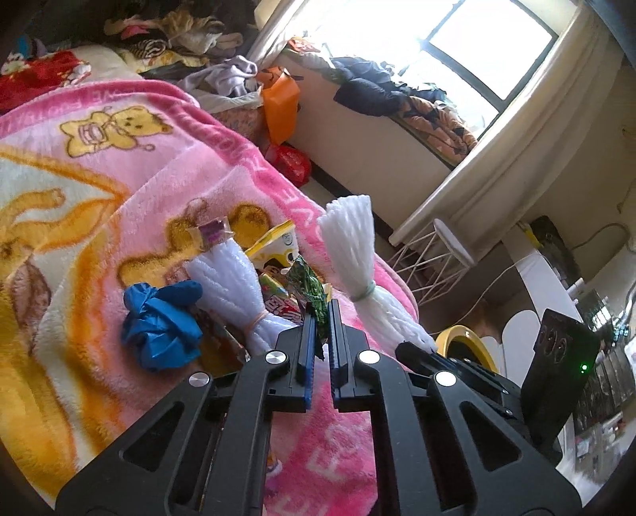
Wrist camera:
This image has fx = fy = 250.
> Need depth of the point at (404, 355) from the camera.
175mm
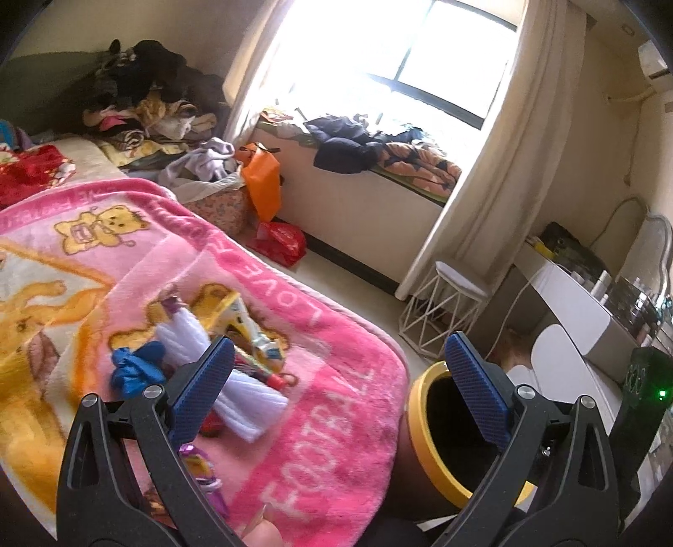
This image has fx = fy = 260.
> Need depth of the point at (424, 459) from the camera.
211mm
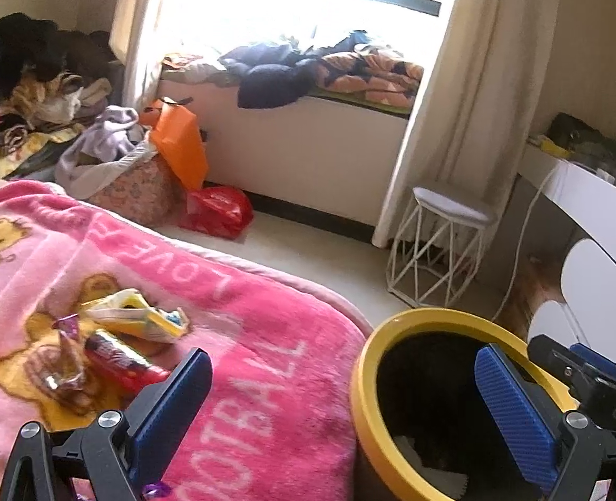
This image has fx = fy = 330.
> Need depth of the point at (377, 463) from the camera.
193mm
